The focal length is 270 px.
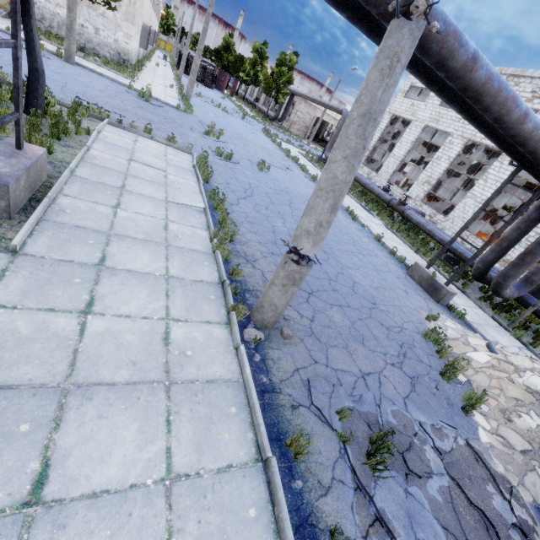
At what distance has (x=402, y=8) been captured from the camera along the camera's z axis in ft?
10.3

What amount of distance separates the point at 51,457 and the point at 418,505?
416 centimetres

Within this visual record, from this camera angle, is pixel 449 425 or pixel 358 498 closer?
pixel 358 498

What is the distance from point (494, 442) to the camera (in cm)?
495

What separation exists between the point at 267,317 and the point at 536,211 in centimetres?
1188

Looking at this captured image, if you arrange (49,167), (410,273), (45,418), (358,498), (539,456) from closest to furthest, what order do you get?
(45,418) < (358,498) < (539,456) < (49,167) < (410,273)

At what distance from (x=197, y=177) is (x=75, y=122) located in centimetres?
352

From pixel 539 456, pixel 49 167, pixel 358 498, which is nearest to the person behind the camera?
pixel 358 498

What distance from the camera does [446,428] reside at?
473cm

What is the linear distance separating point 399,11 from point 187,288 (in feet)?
15.5

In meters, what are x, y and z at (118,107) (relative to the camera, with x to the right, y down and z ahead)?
(-6.60, -7.08, 11.77)

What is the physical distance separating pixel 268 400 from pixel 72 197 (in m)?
5.31

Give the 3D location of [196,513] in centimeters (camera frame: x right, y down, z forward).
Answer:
(-67, 220, 245)

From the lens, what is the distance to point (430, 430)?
451cm

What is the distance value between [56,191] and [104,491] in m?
5.05

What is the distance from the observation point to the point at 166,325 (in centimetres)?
391

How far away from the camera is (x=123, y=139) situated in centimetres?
900

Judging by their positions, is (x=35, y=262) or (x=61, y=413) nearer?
(x=61, y=413)

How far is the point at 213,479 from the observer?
2.70 meters

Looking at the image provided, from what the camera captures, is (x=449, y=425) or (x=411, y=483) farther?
(x=449, y=425)

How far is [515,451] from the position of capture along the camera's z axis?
4895 millimetres

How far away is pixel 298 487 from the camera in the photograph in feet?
9.79

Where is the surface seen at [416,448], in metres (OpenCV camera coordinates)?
(2.22, 2.71, 4.09)
